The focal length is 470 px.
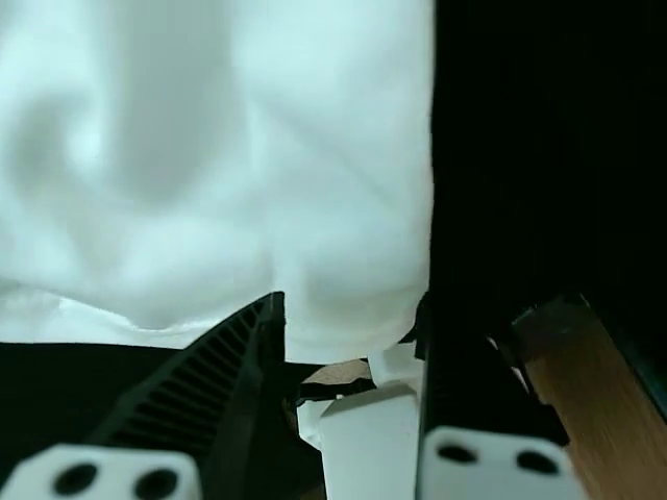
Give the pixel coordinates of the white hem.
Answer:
(313, 207)

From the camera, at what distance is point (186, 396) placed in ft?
0.35

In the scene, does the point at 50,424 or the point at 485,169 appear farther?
the point at 50,424

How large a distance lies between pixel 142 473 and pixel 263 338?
57mm

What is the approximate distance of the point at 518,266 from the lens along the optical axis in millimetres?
175

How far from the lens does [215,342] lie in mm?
126

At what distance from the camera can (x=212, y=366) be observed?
0.384 feet

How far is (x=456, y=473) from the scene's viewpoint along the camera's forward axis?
84 mm

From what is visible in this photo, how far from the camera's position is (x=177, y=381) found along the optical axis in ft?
0.36

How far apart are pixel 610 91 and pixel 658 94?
0.046 feet

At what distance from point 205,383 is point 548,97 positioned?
0.12 meters

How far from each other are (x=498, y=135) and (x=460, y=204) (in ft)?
0.08

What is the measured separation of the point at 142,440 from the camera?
0.09 meters

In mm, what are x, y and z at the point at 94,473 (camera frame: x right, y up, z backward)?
(-40, -40, -83)

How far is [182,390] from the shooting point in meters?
0.11

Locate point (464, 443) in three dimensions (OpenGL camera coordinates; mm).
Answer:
(27, -38, -90)

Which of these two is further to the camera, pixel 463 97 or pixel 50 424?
pixel 50 424
